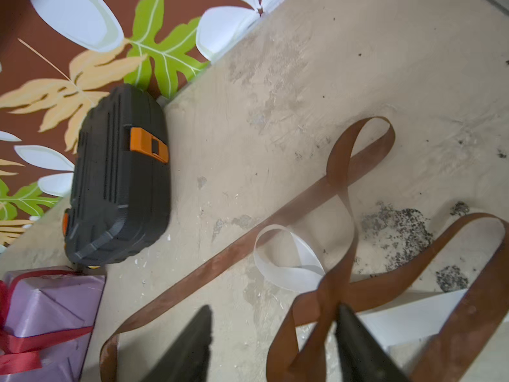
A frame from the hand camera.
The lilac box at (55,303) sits 357 millimeters from the gripper's fingertips.
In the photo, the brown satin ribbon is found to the right of the gripper.
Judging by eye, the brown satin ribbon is 138 millimeters from the camera.
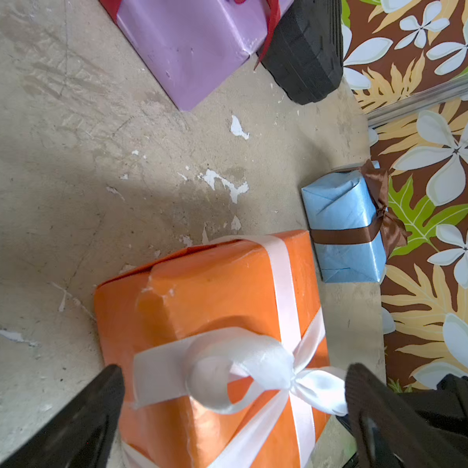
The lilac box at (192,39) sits 186 millimeters from the gripper's fingertips.
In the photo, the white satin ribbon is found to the left of the gripper.
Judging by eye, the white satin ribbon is 103 millimeters from the camera.
